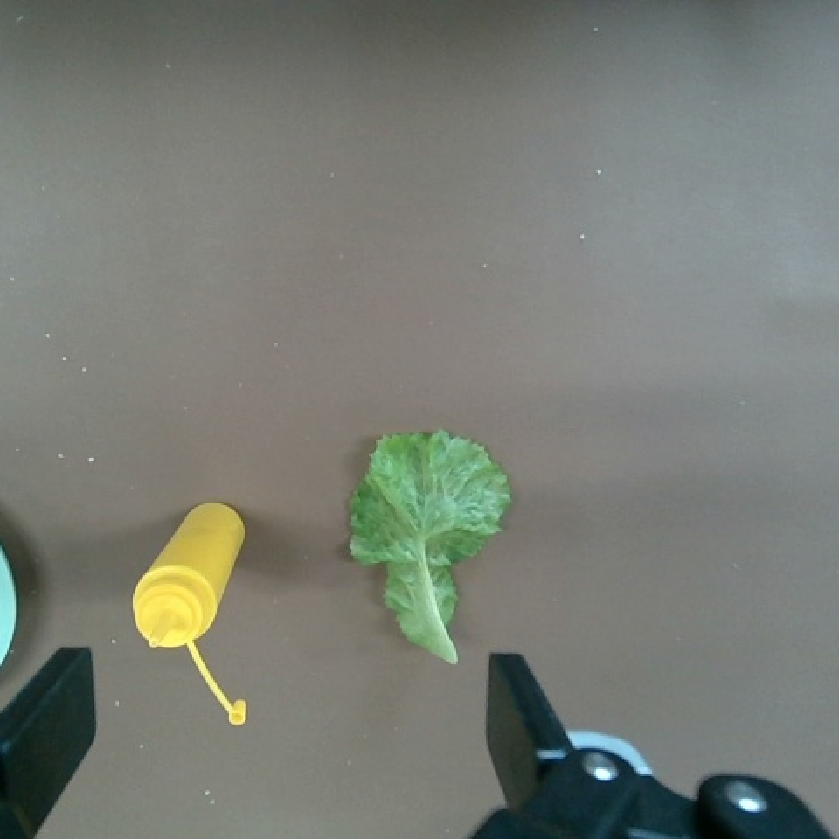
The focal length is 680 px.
Is the yellow squeeze bottle at 175,598 located on the left relative to the gripper in this image? Answer in JSON.
=> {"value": true}
How far apart are the jaw tips and the green lettuce leaf at 432,497? [cm] Answer in JSON.
=> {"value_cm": 34.3}
Would the yellow squeeze bottle at 175,598 remain out ahead of the end effector after it moves 12 centimeters forward? Answer in JSON.
=> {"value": true}
